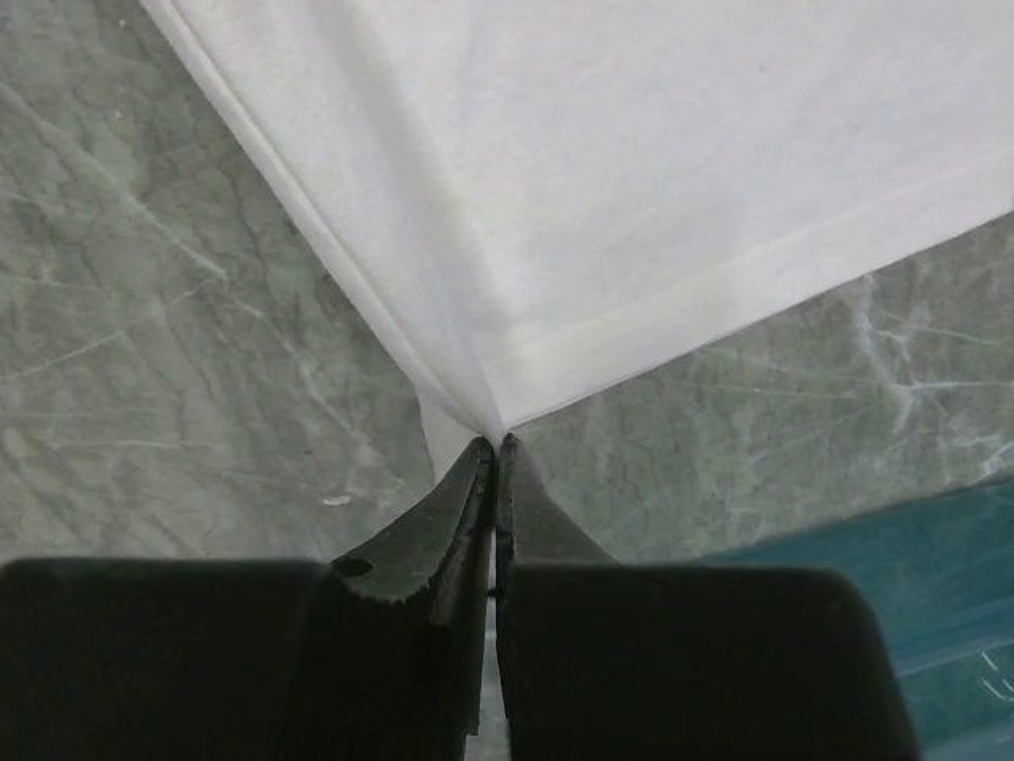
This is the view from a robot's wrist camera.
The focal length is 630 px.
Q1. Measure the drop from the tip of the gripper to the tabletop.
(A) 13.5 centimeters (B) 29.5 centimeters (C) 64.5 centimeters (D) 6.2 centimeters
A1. (D)

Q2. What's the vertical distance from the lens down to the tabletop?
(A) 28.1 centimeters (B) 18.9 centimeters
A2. (B)

